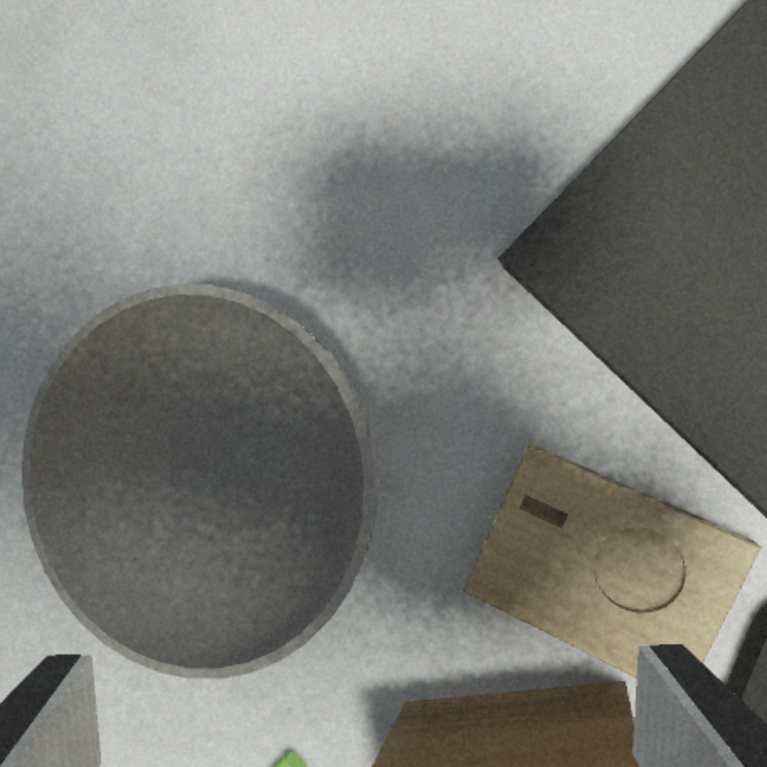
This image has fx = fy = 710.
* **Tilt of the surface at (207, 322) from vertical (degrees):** 26
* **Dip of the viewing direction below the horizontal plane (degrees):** 75
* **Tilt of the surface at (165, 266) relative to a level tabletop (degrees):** 0
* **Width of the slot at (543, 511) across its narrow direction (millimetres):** 5
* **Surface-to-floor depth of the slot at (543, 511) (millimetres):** 7
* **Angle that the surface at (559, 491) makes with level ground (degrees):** 0
